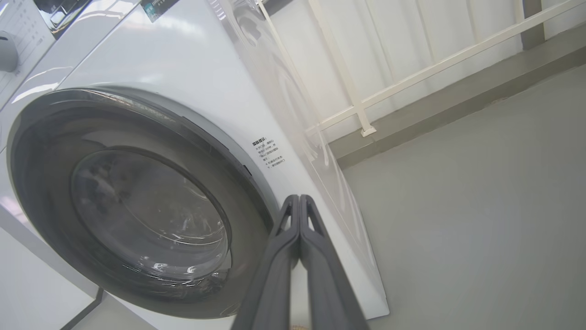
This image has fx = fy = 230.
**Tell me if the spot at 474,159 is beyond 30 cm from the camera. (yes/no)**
yes

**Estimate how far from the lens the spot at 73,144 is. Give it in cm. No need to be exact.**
around 32 cm

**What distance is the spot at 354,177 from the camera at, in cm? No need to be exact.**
around 108 cm

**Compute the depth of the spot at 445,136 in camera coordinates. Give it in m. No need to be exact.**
around 0.96 m

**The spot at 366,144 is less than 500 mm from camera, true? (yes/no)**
no

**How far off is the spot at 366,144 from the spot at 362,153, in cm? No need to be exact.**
around 5 cm

